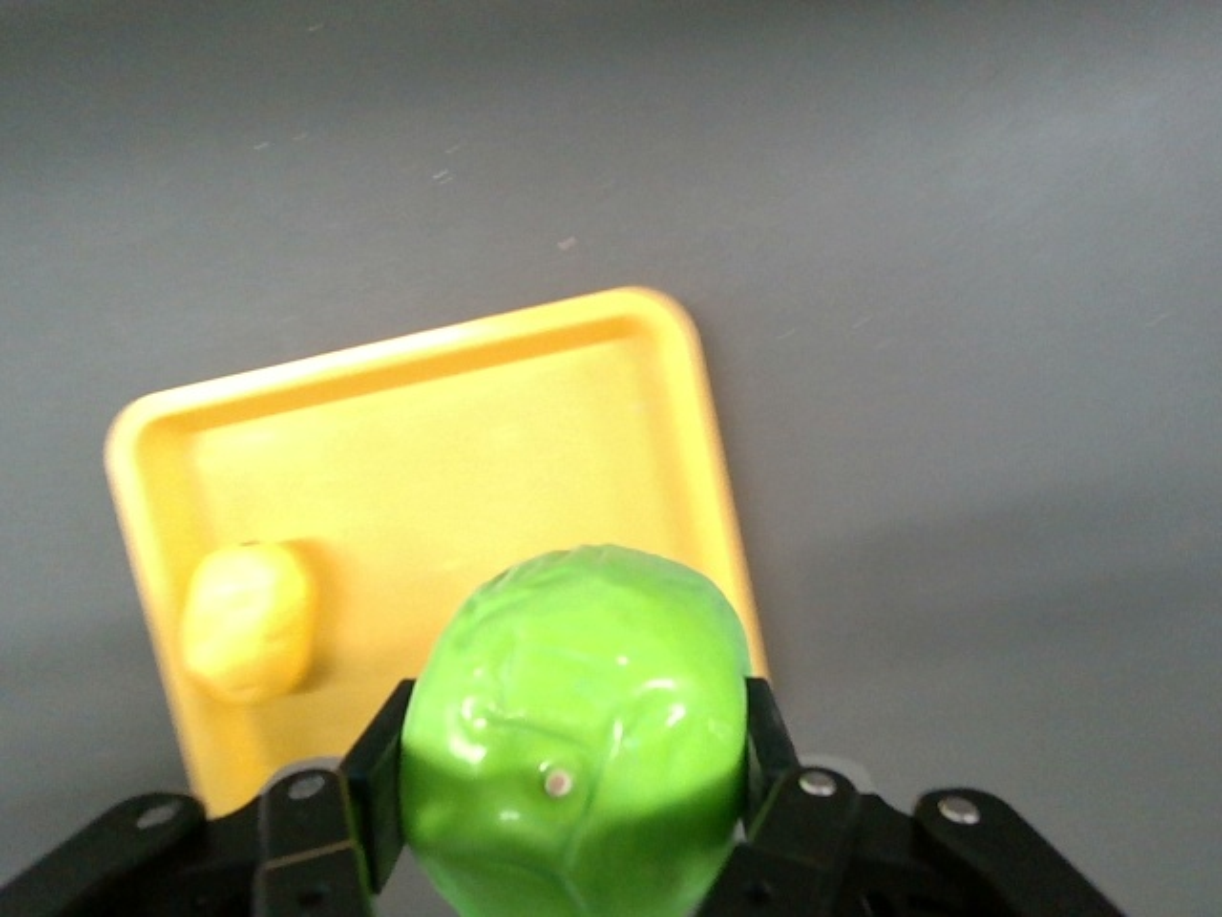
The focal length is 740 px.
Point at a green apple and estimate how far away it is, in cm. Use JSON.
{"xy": [573, 734], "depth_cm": 11.8}
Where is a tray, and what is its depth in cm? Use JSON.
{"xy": [459, 440], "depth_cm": 42.6}
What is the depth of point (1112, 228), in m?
0.399
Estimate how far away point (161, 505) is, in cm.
41.4
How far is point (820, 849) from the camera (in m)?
0.096
